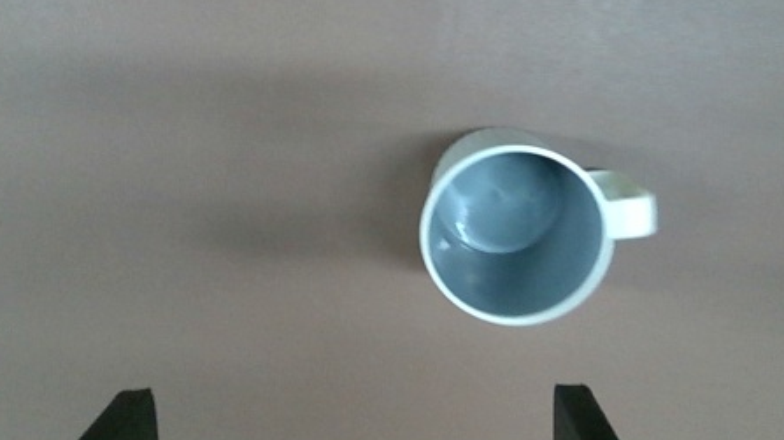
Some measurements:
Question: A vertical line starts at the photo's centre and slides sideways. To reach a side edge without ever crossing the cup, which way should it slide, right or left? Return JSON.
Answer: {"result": "left"}

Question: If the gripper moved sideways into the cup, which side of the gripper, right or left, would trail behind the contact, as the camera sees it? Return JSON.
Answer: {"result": "left"}

